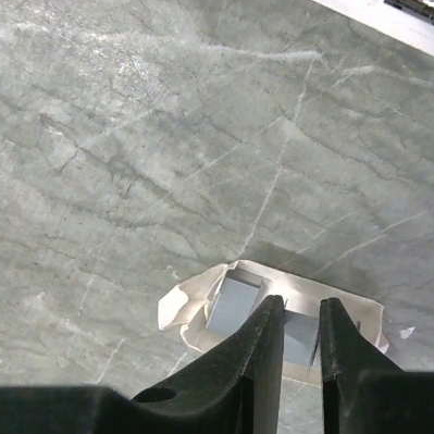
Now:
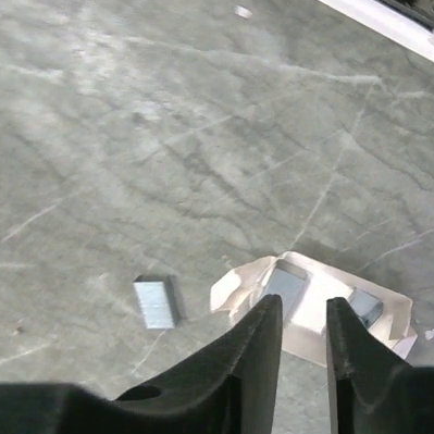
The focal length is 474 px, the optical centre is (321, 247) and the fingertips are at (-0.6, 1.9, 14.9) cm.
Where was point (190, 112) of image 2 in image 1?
[105, 109]
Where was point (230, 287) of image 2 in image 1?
[178, 301]
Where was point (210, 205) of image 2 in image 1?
[144, 212]
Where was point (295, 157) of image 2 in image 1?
[232, 152]
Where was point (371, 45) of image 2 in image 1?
[304, 13]
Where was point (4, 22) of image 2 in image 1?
out of view
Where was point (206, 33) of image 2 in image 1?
[107, 13]
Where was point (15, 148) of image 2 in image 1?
out of view
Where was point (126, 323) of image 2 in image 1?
[74, 343]
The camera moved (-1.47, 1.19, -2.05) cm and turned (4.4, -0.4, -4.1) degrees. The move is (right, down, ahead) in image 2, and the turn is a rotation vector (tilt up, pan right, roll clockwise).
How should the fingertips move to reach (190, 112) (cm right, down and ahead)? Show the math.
Match in image 1: (105, 109)
Lens distortion: small
Without the rotation = (105, 109) rotated by (-4.4, 0.4, 4.1) degrees = (122, 134)
Parallax in x = 122 − 190 = -68 px
Pixels from centre = 122 − 321 = -199 px
Depth = (focal length × move right − pixels from centre × move ahead) ÷ parallax = (474 × (-1.47) − (-199) × (-2.05)) ÷ (-68) = (-696.78 − 407.95) ÷ (-68) = -1104.73 ÷ (-68) = 16.2 cm
Right of the camera = (x − centre x) × depth ÷ focal length = (190 − 321) × 16.2 ÷ 474 = -4.5 cm
Down from the camera = (y − centre y) × depth ÷ focal length = (112 − 247) × 16.2 ÷ 474 = -4.6 cm
Offset = (right, down, depth) − fingertips = (-4.5, -4.6, 16.2) − (-0.6, 1.9, 14.9) = (-3.9, -6.5, 1.3) cm
Would closing now pinch that exact spot? no
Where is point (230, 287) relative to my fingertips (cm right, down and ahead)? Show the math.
Match in image 1: (178, 301)
Lens distortion: small
Without the rotation = (178, 301) rotated by (-4.4, 0.4, 4.1) degrees = (175, 328)
Parallax in x = 175 − 230 = -55 px
Pixels from centre = 175 − 321 = -146 px
Depth = (focal length × move right − pixels from centre × move ahead) ÷ parallax = (474 × (-1.47) − (-146) × (-2.05)) ÷ (-55) = (-696.78 − 299.3) ÷ (-55) = -996.08 ÷ (-55) = 18.1 cm
Right of the camera = (x − centre x) × depth ÷ focal length = (230 − 321) × 18.1 ÷ 474 = -3.5 cm
Down from the camera = (y − centre y) × depth ÷ focal length = (287 − 247) × 18.1 ÷ 474 = 1.5 cm
Offset = (right, down, depth) − fingertips = (-3.5, 1.5, 18.1) − (-0.6, 1.9, 14.9) = (-2.9, -0.4, 3.2) cm
Would closing now pinch that exact spot? no
